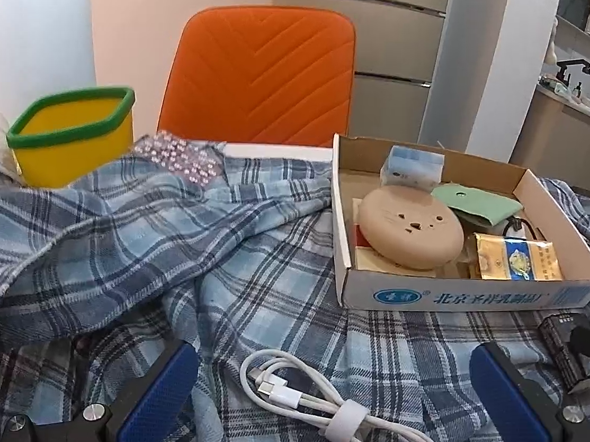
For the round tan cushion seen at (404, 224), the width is 7.8 centimeters.
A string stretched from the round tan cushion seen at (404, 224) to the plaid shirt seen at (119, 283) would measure 18.6 centimeters.
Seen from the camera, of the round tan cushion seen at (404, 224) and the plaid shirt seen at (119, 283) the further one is the round tan cushion.
